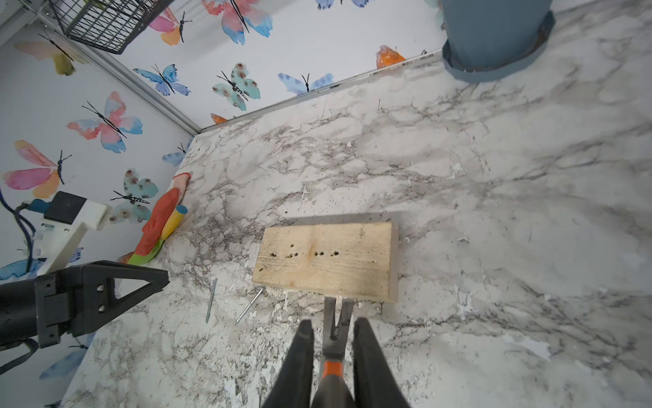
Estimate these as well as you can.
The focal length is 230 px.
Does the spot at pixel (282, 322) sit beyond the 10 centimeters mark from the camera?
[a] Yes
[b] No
a

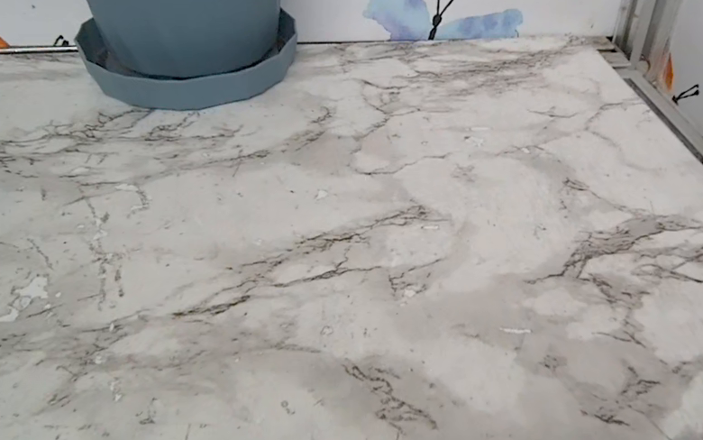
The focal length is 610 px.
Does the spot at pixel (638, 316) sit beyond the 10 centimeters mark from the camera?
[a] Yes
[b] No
a

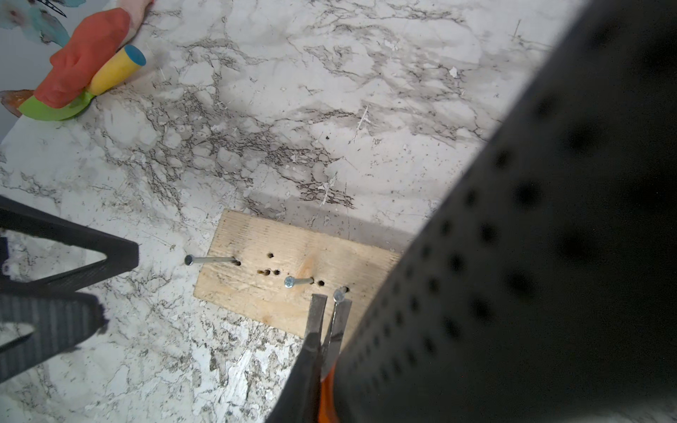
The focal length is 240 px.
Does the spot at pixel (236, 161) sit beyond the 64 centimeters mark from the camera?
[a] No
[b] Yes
a

